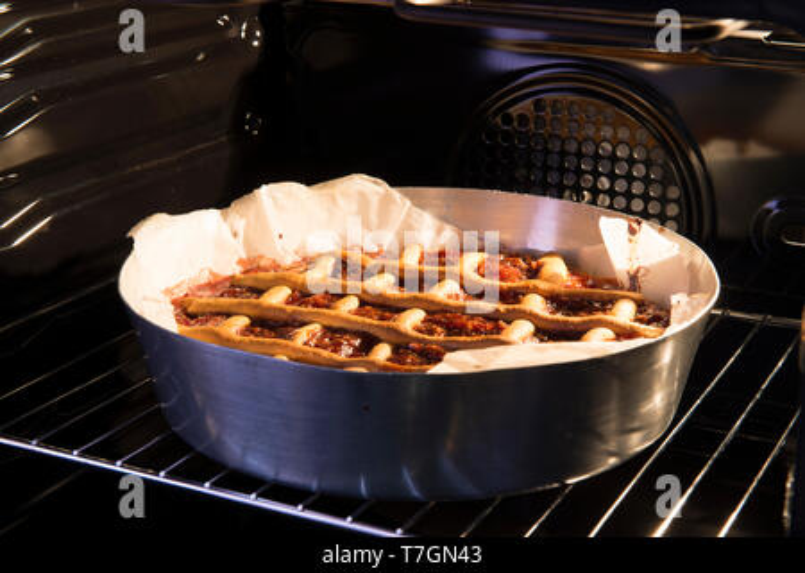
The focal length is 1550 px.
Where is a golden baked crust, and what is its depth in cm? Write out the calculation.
Position in the image: (410, 314)
Endpoints: (177, 314), (664, 314)
Size in the image = 664 − 177 = 487 px
Actual size ≈ 25.5 cm
Depth = focal length × actual size ÷ size in the image = 1550 × 25.5 ÷ 487 = 81.2 cm
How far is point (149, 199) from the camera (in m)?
0.858
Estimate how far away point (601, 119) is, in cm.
84.7
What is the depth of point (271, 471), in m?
0.701
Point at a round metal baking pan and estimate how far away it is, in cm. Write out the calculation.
Position in the image: (433, 409)
Endpoints: (170, 425), (691, 355)
Size in the image = √((691 − 170)² + (425 − 355)²) = 526 px
Actual size ≈ 23.2 cm
Depth = focal length × actual size ÷ size in the image = 1550 × 23.2 ÷ 526 = 68.4 cm
